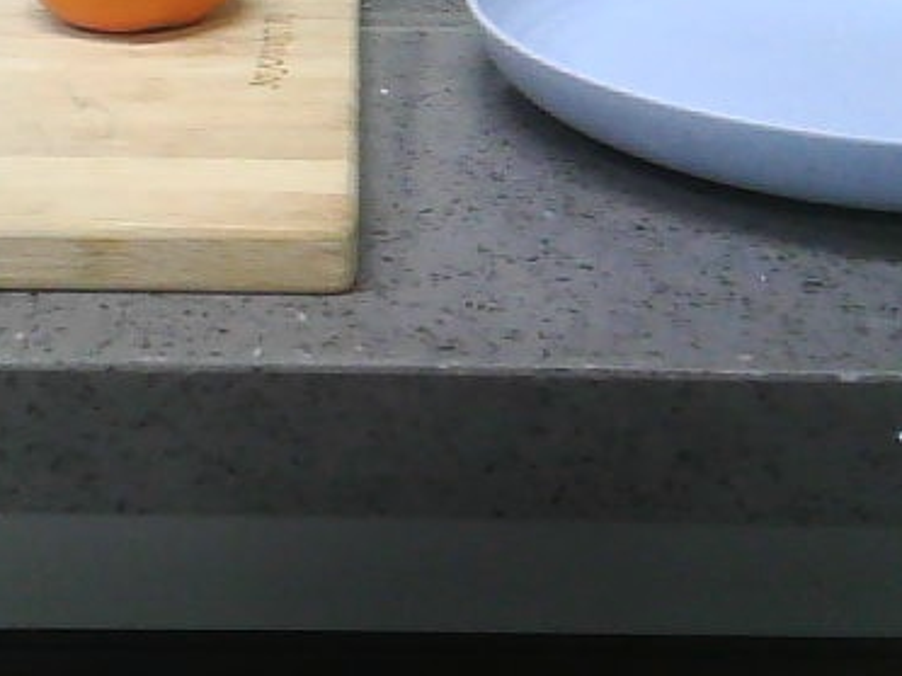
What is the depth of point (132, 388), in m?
0.245
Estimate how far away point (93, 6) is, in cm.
36.5
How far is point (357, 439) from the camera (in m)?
0.249
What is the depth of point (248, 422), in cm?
24.8
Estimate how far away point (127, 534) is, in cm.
28.4
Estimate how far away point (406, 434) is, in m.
0.248
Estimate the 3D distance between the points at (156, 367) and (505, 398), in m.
0.072
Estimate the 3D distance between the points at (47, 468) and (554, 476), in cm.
10.7
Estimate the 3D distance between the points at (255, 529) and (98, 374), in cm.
6.5
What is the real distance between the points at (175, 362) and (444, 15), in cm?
27.6
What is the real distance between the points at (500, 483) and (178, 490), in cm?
6.9
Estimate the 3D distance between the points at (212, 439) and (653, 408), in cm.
9.1
